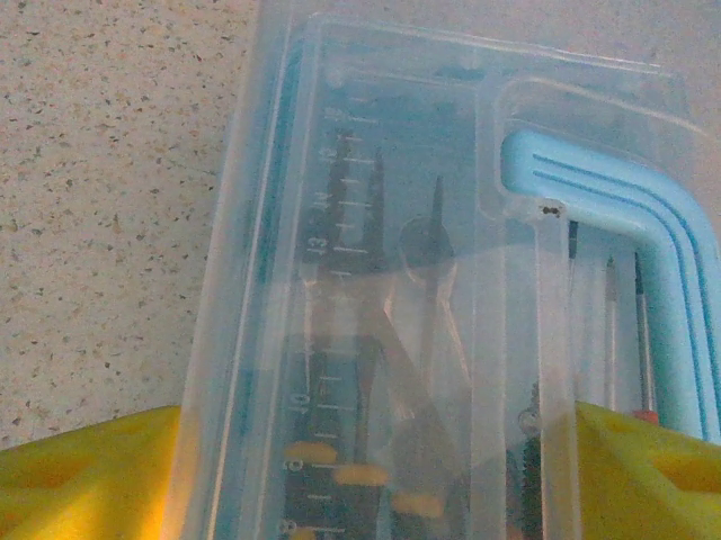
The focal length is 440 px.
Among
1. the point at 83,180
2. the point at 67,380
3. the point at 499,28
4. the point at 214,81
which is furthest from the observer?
the point at 499,28

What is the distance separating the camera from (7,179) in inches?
7.52

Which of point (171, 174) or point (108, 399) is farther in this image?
point (171, 174)

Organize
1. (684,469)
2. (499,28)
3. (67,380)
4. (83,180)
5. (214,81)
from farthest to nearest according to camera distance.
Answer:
(499,28)
(214,81)
(83,180)
(67,380)
(684,469)

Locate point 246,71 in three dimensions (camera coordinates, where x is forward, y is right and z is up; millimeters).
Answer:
(231, -61, 105)

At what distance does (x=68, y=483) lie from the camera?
62 mm

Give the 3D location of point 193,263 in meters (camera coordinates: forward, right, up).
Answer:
(0.203, -0.077, 0.003)

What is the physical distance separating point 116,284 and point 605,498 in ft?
0.636

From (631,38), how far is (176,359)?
0.379 meters

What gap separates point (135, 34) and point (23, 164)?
8.7 cm

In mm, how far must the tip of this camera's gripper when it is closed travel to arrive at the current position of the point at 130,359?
137

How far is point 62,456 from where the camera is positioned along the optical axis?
71 mm

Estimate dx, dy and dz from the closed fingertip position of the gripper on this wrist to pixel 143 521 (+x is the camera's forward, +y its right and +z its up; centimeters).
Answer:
(-2.1, -3.7, -0.8)

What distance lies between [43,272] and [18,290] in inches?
0.45

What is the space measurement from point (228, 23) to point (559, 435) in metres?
0.254

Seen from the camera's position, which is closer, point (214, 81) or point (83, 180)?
point (83, 180)

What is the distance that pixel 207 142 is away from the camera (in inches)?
8.62

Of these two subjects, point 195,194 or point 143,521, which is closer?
point 143,521

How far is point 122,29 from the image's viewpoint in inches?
8.73

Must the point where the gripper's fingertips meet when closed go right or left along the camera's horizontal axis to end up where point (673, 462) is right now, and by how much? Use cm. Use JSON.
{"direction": "right", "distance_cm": 4.9}

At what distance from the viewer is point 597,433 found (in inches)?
2.98

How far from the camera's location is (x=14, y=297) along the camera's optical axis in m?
0.181

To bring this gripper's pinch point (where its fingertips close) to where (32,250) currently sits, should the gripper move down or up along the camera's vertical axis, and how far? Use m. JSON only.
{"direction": "up", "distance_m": 0.042}

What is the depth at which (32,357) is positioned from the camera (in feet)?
0.581

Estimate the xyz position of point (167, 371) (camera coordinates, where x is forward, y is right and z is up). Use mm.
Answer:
(189, -83, -44)

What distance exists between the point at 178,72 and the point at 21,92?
0.230ft

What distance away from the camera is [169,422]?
0.267 feet
